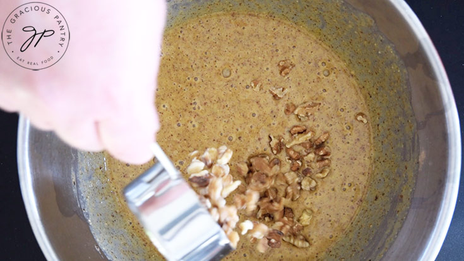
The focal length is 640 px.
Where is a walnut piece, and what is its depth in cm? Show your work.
Pixel: (297, 241)
Edges: (282, 237), (309, 244)
Size in pixels = sqrt((309 - 282)^2 + (244 - 237)^2) = 28 px
Real size: about 1.5 cm
Depth = focal length * real size / size in pixels = 640 * 1.5 / 28 = 34.3 cm
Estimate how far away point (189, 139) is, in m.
0.361
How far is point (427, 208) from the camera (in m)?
0.319
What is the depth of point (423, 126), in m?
0.323
